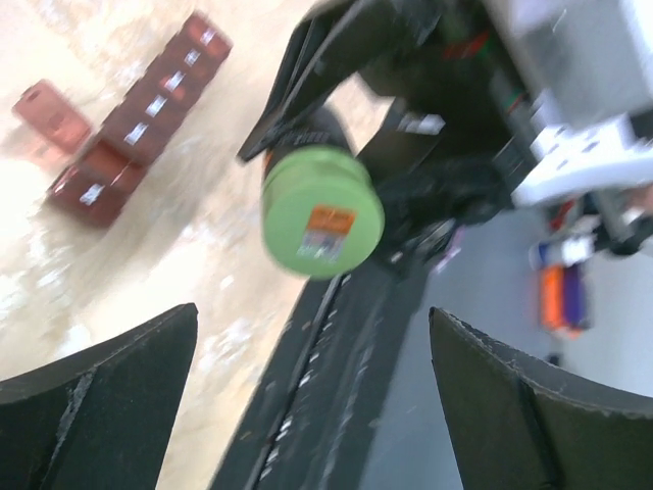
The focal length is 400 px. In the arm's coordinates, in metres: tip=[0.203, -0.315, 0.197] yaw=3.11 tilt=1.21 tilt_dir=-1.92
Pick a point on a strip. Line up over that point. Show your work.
Strip: at (143, 117)
Where the gripper would land: (152, 330)
Gap right in the image ≈ -0.032 m
Gap up in the image ≈ 0.146 m
Image right, in the arm's axes = (cos(yaw), sin(yaw)) = (cos(3.11), sin(3.11)) = (-1.000, 0.032)
Image up, in the arm's axes = (-sin(yaw), cos(yaw)) = (-0.032, -1.000)
Move = gap right · image right + gap up · image up = -0.032 · (-1.000, 0.032) + 0.146 · (-0.032, -1.000) = (0.027, -0.147) m
Goal = tip + move = (0.203, -0.315) + (0.027, -0.147) = (0.230, -0.462) m
Distance to move = √(0.027² + (-0.147)²) = 0.149 m
Already lined up (within 0.02 m)? 0.149 ≥ 0.02, so no
